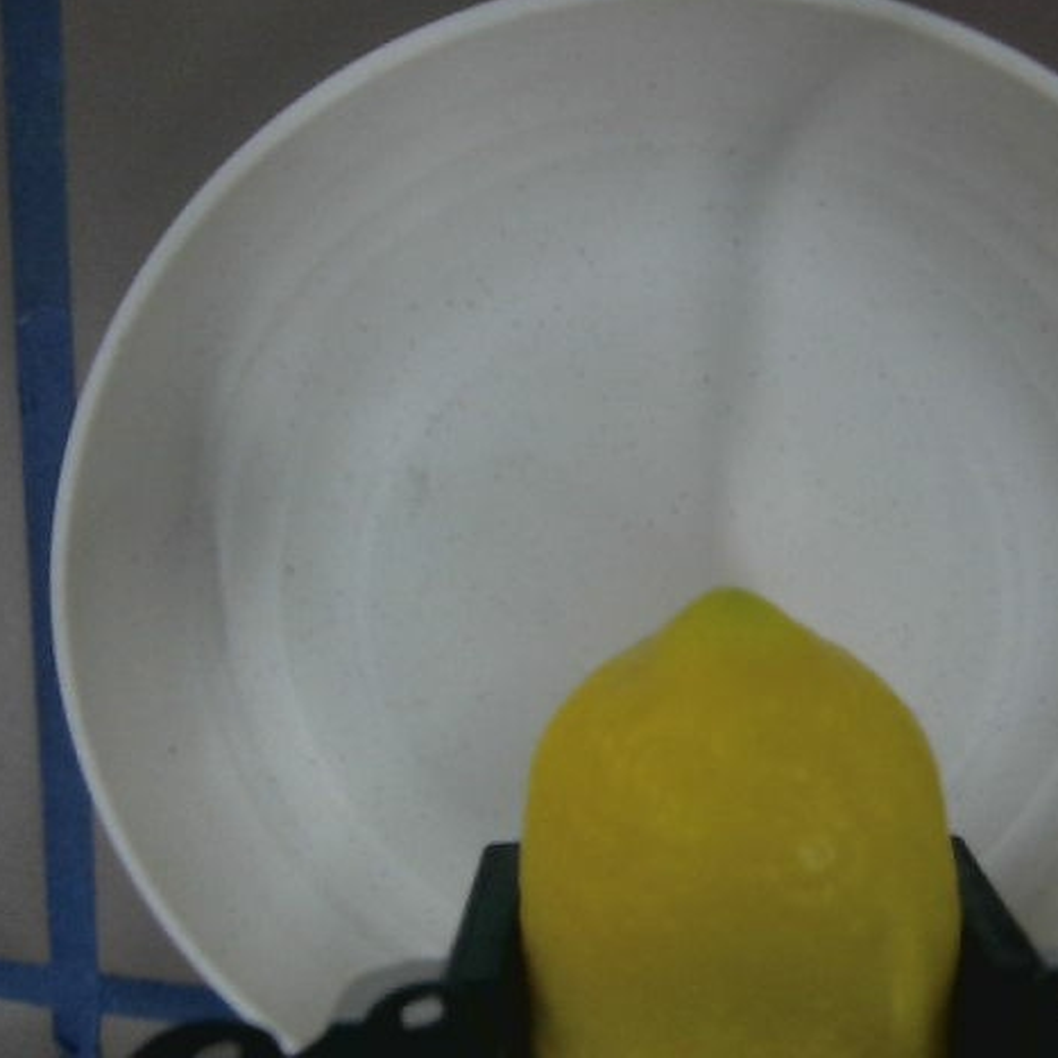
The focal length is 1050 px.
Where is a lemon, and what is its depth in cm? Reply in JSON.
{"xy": [737, 871], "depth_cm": 12.9}
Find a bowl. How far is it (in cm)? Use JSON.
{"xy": [626, 297], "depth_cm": 17.2}
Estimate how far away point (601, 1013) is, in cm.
13.1
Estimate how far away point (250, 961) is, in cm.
18.3
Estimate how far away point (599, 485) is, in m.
0.180
